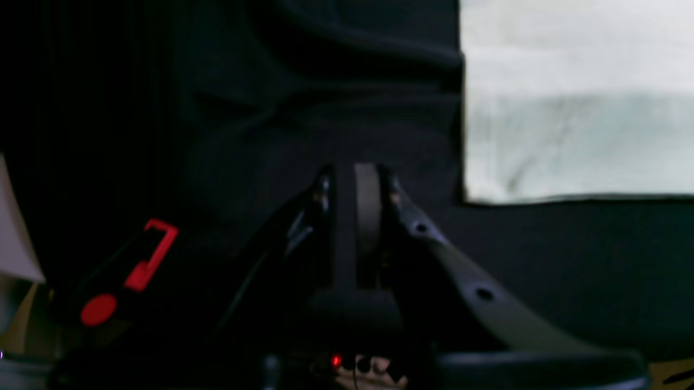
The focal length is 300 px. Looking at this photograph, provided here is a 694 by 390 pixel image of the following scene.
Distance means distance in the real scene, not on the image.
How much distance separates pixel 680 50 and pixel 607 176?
0.377 feet

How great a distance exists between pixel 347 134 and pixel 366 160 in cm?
3.2

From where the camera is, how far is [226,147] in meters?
0.273

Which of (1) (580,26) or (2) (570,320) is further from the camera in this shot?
(1) (580,26)

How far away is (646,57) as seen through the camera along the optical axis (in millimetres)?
203

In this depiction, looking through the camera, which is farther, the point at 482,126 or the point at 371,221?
the point at 482,126

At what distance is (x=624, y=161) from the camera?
0.183 meters

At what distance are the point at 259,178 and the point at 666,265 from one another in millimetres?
278

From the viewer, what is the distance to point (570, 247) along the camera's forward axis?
0.176 metres

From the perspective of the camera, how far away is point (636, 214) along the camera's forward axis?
17.2 centimetres

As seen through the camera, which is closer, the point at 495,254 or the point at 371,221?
the point at 371,221

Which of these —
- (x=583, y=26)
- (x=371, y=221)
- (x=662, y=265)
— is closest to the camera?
(x=371, y=221)

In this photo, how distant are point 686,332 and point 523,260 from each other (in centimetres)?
8.2

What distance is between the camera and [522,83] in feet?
0.721

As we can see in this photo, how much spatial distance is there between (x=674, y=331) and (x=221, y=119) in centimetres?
35.2

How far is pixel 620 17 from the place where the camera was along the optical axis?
0.719ft

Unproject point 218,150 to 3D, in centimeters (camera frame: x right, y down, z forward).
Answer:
(-12.5, -4.4, 27.3)

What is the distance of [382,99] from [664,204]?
199 millimetres

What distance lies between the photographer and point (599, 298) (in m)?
0.163

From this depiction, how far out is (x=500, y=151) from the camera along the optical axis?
0.205 metres

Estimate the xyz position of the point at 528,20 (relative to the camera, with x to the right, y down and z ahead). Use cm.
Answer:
(14.4, -14.6, 23.9)

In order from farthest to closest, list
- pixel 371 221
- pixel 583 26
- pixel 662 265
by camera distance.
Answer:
1. pixel 583 26
2. pixel 662 265
3. pixel 371 221

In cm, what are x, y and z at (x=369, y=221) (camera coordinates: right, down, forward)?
(0.6, 0.8, 9.9)
